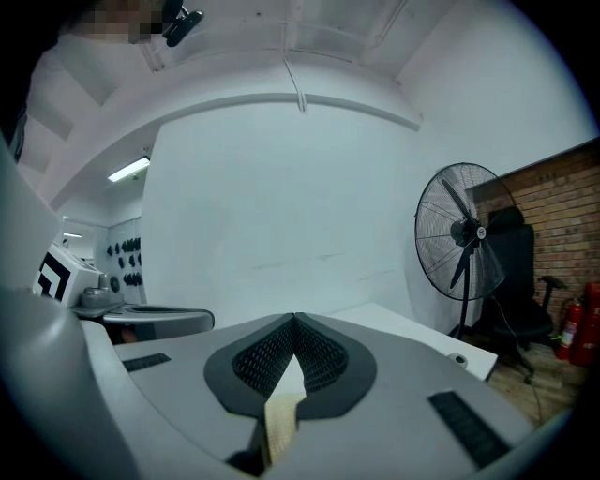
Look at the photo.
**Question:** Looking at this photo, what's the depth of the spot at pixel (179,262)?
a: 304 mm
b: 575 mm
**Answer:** b

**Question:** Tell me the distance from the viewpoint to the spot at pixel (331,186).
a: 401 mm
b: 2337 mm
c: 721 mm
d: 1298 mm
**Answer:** c

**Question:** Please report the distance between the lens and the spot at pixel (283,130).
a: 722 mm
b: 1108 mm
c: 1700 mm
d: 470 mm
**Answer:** a

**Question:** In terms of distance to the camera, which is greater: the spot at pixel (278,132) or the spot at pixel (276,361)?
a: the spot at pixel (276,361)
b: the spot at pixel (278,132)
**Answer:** b

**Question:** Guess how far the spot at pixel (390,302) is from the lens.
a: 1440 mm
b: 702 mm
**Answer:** b

